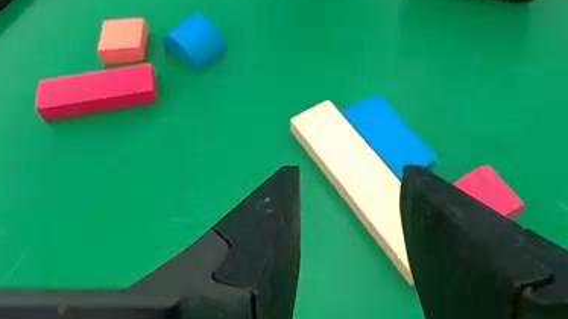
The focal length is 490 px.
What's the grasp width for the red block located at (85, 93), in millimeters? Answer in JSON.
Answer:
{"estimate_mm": 27}
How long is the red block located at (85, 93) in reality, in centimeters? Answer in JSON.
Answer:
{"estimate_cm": 7.7}
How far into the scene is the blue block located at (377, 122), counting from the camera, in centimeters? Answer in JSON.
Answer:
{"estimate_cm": 30.6}
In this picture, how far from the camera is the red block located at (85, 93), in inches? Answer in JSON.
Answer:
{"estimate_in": 12.7}
